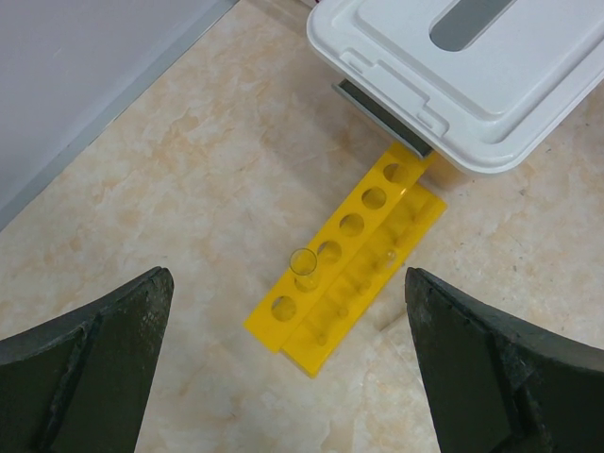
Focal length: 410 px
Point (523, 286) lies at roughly 43 cm from the camera.
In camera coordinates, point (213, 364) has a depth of 43 cm.
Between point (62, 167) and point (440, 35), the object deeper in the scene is point (62, 167).
